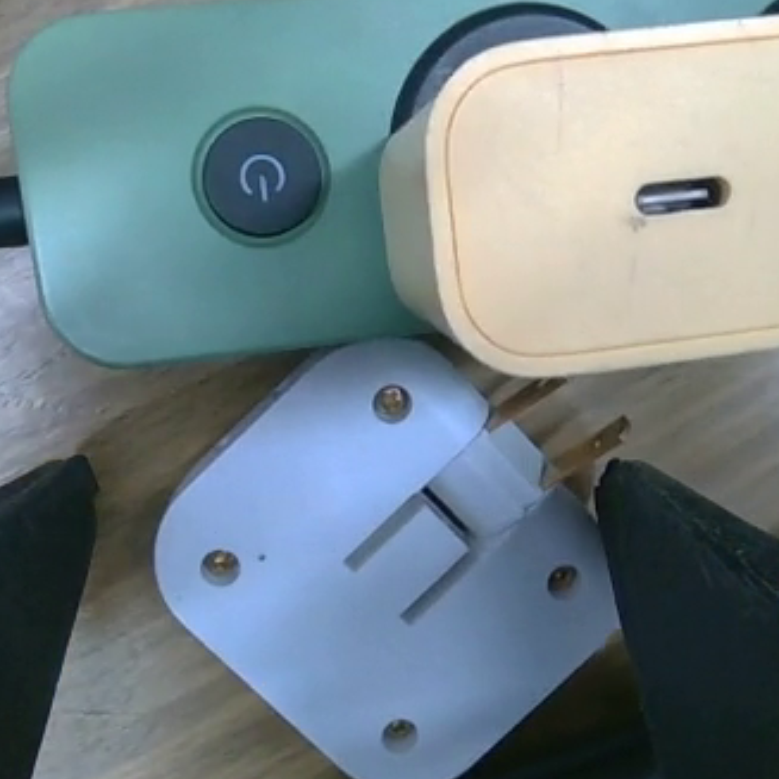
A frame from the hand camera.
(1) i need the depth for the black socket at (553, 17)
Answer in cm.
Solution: 11.8
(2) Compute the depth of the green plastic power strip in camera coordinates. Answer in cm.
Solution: 11.8
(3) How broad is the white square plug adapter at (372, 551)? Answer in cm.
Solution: 6.5
